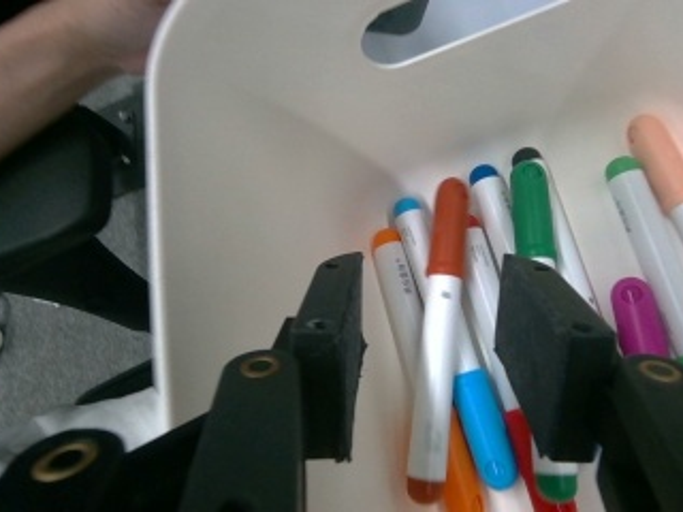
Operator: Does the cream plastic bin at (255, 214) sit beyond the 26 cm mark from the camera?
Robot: No
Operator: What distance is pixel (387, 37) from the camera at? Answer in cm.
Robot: 22.3 cm
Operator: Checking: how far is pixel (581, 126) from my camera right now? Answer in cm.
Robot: 20.3 cm
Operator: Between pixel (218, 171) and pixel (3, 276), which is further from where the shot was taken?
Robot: Pixel (3, 276)
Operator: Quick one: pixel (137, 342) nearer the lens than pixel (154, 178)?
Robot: No
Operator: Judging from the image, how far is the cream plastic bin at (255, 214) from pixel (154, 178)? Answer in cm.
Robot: 3.8 cm
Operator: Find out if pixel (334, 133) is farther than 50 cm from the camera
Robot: No
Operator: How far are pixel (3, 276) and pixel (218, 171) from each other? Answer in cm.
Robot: 25.0 cm
